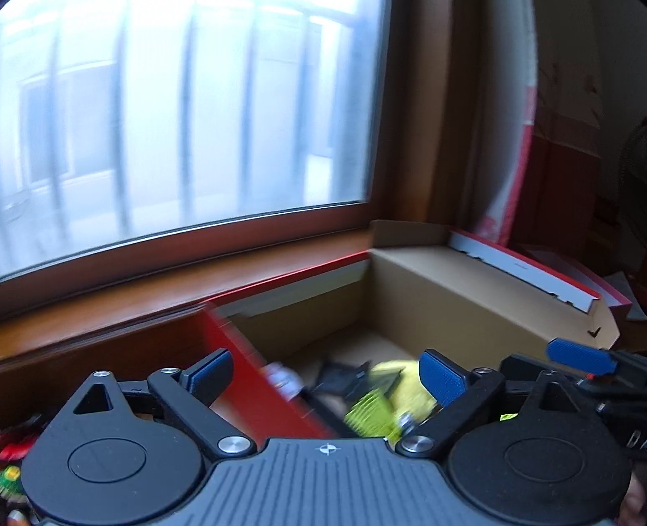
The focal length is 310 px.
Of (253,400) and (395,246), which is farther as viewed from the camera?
(395,246)

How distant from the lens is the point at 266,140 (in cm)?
56.2

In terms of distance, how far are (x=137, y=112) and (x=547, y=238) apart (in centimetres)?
89.6

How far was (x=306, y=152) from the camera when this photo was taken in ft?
2.048

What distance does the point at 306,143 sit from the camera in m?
0.616

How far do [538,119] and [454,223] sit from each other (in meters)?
0.315

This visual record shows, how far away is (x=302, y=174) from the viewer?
25.21 inches

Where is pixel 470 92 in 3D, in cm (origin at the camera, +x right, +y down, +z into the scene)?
(27.1, -32.2, 47.3)

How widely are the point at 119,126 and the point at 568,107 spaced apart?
2.935 ft

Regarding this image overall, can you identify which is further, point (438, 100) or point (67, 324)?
point (438, 100)

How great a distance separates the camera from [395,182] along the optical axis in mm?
581

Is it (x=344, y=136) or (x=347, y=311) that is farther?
(x=344, y=136)

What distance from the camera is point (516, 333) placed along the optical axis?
28.8 centimetres

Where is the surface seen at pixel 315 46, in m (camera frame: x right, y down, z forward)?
(-0.017, -0.443, 0.526)

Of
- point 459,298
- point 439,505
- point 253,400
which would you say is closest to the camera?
point 439,505

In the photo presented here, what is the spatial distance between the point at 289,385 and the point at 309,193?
46.1cm

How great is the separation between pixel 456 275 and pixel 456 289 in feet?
0.196

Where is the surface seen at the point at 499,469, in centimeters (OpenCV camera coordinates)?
(3.3, 3.8, 4.2)

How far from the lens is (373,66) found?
1.556 feet

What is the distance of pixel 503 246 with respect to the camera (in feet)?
1.660

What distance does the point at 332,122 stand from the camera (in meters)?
0.627

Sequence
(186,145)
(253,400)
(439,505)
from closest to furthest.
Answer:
(439,505) → (253,400) → (186,145)

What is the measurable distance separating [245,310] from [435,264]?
27.2 cm
